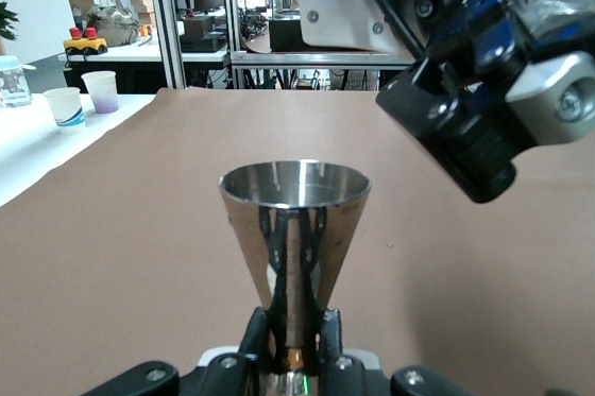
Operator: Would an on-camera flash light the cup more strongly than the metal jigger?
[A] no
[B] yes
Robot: A
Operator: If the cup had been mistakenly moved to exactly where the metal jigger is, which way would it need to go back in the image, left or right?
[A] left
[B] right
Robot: A
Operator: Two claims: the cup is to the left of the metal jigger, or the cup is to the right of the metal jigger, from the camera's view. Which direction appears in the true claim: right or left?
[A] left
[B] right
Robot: A
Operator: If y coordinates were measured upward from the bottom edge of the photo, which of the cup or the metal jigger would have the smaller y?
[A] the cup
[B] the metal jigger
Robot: B
